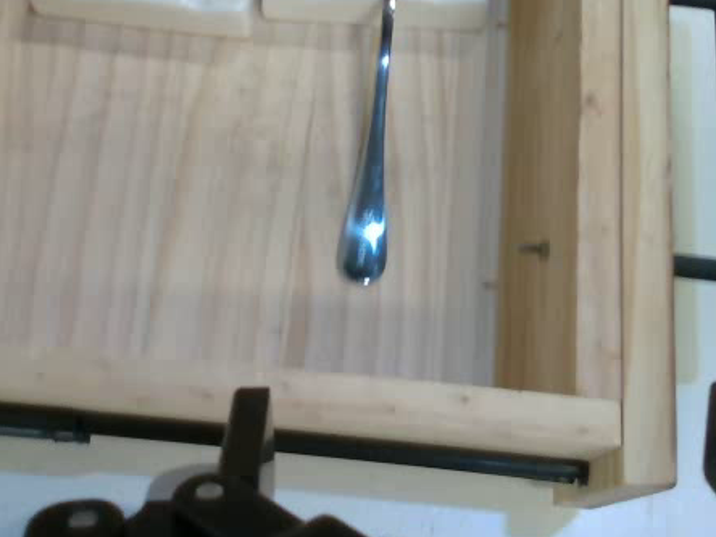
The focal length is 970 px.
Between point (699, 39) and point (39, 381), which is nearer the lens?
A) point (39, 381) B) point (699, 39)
A
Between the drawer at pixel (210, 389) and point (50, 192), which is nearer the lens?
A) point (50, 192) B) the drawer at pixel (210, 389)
B
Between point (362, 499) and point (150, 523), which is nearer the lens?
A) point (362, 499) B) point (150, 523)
B
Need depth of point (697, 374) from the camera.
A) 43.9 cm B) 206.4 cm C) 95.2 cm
A
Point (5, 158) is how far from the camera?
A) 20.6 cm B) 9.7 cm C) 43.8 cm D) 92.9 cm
C
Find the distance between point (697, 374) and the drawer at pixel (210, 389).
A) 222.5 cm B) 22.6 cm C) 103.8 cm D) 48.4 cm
B
